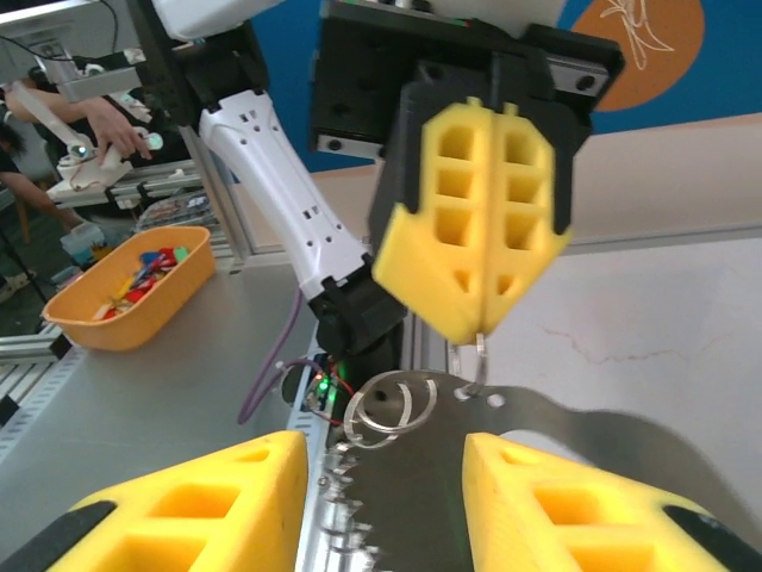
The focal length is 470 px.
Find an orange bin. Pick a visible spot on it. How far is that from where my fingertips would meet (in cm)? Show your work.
Where the fingertips would meet: pixel (385, 453), depth ≈ 9.4 cm
Orange bin: pixel (75, 306), depth ≈ 69.0 cm
Ahead = object depth − fingertip depth = 69.0 − 9.4 = 59.6 cm
Right of the fingertips ≈ -45.2 cm
Down from the fingertips ≈ -0.3 cm
Distance = √(ahead² + right² + down²) = √(59.6² + (-45.2)² + (-0.3)²) = 74.8 cm
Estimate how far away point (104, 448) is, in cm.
51.6
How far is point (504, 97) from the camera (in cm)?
13.1
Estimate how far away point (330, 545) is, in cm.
38.7
